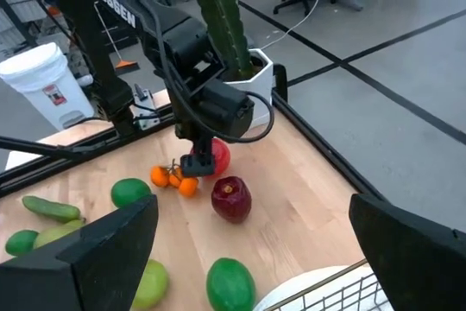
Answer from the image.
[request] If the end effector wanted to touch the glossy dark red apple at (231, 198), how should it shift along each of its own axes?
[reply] 0.2 centimetres left; 16.5 centimetres down; 30.3 centimetres forward.
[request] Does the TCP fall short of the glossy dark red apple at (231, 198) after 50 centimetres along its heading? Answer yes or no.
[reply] No.
